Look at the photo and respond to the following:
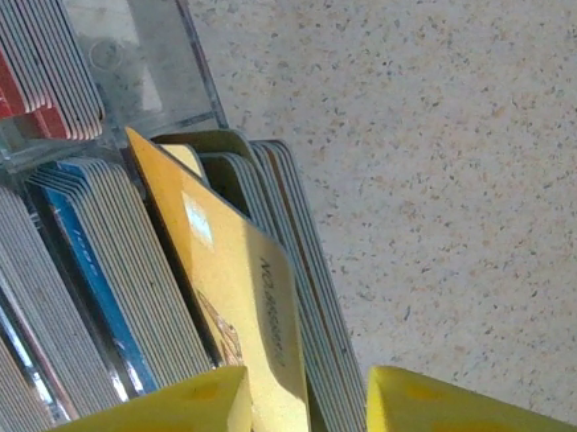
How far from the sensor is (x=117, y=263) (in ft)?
0.361

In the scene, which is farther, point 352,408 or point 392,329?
point 392,329

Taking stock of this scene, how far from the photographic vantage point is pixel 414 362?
277 millimetres

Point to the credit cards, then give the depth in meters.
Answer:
[88, 259], 0.118 meters

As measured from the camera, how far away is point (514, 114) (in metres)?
0.262

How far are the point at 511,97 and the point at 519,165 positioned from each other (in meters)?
0.037

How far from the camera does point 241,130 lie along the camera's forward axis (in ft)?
0.699

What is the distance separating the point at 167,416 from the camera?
7.3 centimetres

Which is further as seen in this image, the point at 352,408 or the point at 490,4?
the point at 490,4

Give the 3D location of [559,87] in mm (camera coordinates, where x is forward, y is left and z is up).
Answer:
(269, -144, 68)

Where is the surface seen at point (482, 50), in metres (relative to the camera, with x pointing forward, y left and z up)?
(0.246, -0.094, 0.080)

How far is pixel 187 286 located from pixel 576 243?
0.865 feet

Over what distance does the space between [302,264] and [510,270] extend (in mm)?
216

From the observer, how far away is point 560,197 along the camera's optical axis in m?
0.288

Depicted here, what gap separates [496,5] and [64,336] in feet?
0.766

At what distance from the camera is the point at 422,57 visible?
0.772 feet

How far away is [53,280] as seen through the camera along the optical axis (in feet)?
0.415

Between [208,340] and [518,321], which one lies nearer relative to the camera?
[208,340]
